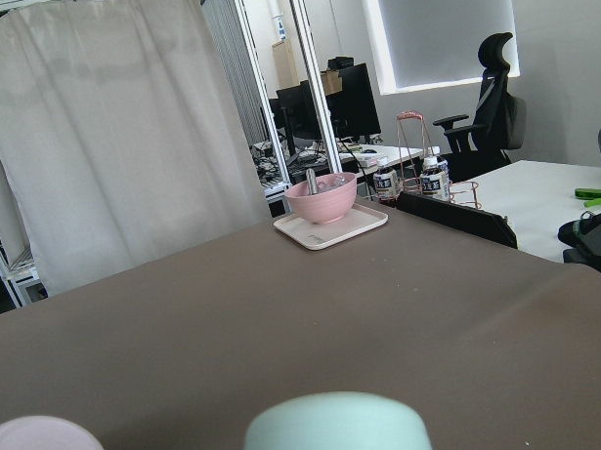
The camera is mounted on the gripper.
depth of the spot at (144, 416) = 61.8 centimeters
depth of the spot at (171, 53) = 172.8 centimeters
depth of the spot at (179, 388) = 65.8 centimeters
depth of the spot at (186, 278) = 107.8 centimeters
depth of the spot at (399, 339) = 63.4 centimeters
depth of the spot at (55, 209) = 171.0 centimeters
